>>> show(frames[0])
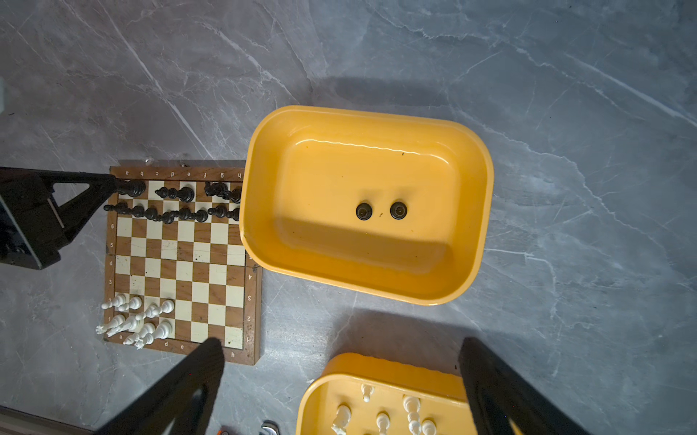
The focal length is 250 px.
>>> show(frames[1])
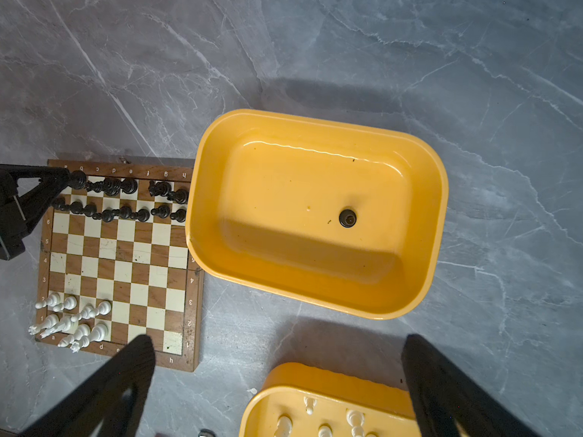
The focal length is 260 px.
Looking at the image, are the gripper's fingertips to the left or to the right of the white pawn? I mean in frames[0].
Right.
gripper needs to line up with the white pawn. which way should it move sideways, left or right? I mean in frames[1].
Left.
